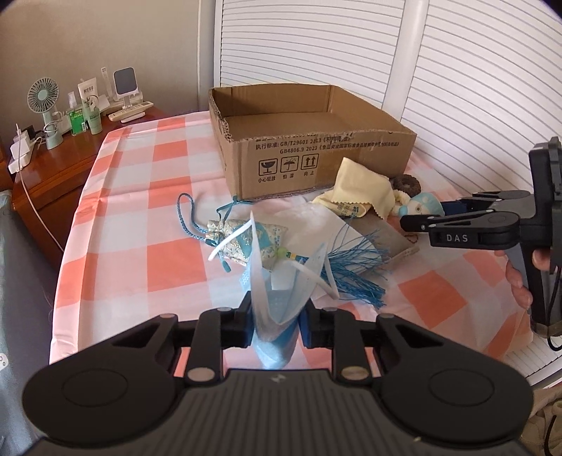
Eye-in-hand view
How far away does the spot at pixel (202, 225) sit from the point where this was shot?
Roughly 26.8 cm.

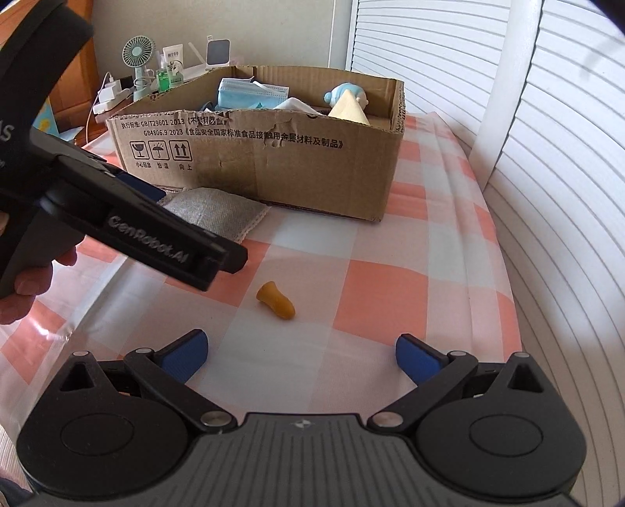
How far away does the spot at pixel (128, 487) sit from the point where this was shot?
Roughly 3.2 cm.

